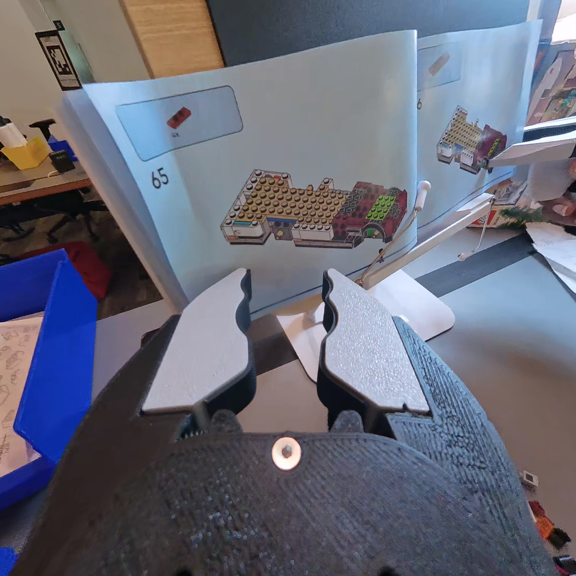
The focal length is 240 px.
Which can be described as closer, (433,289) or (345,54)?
(345,54)

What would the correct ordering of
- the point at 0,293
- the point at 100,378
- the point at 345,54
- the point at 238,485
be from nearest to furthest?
the point at 238,485 < the point at 345,54 < the point at 100,378 < the point at 0,293

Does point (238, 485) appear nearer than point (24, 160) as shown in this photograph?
Yes

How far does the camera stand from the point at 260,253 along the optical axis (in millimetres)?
136

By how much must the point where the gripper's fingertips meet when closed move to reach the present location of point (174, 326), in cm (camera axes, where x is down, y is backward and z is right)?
(2.3, 5.7, -4.1)

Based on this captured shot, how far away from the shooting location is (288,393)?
28.4 cm

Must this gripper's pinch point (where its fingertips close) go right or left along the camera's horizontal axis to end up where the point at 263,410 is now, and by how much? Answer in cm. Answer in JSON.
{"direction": "left", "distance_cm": 2.7}

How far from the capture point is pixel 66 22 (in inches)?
152.15

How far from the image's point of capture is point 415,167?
0.535ft

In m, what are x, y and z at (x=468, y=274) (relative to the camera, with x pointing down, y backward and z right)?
(-0.021, -0.392, 0.293)

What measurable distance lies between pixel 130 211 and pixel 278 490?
115 millimetres

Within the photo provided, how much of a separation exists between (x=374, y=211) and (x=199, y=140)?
110mm

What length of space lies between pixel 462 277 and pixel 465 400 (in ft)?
1.327

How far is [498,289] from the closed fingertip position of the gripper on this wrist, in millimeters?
389

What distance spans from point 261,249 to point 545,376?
0.354 metres

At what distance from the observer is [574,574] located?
17.0cm

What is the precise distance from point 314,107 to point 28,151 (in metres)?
1.919

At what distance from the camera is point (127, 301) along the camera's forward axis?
4.898ft

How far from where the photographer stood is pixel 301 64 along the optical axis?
11.0 cm

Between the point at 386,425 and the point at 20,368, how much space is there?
390 mm

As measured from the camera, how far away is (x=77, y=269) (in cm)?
140.1

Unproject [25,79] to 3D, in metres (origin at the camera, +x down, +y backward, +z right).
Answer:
(-2.341, -2.715, -2.954)

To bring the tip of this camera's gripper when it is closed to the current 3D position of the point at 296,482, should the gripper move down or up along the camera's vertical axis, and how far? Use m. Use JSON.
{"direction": "down", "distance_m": 0.046}

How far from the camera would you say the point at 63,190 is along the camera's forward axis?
43.09 inches

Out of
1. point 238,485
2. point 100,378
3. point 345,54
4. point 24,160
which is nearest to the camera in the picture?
point 238,485

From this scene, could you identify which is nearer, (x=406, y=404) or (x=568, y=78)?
(x=406, y=404)

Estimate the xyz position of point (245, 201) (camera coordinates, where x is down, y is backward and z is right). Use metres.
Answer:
(-0.044, -0.122, -0.021)
